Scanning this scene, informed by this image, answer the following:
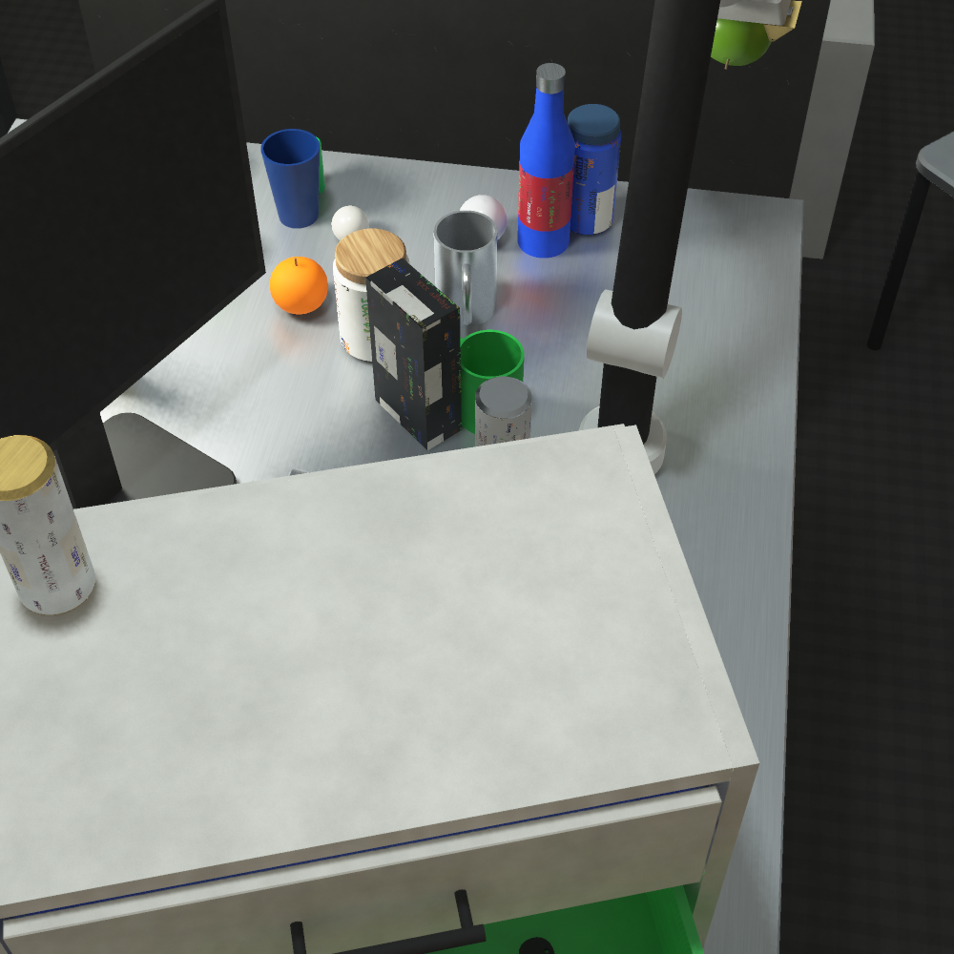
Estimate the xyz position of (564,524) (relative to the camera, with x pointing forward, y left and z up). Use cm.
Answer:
(105.1, -6.3, -3.4)

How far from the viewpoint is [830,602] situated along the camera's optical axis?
248.7 centimetres

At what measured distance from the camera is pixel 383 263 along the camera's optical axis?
148.4 centimetres

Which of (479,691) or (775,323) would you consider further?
(775,323)

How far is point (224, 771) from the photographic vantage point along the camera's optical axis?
92.5cm

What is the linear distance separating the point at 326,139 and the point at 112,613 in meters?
1.272

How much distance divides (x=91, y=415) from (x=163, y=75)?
0.318 m

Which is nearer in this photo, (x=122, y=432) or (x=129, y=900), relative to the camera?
(x=129, y=900)

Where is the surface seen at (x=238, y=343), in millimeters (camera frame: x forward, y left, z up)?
(1590, 259, 145)

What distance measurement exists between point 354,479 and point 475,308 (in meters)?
0.550

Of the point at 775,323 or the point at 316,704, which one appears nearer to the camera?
the point at 316,704

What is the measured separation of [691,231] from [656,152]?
1.661 feet

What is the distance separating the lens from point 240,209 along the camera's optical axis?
4.531ft

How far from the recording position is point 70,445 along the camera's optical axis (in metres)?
1.347

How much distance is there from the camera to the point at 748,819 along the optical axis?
123.2cm

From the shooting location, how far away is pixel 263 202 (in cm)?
174.0

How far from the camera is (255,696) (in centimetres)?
96.0
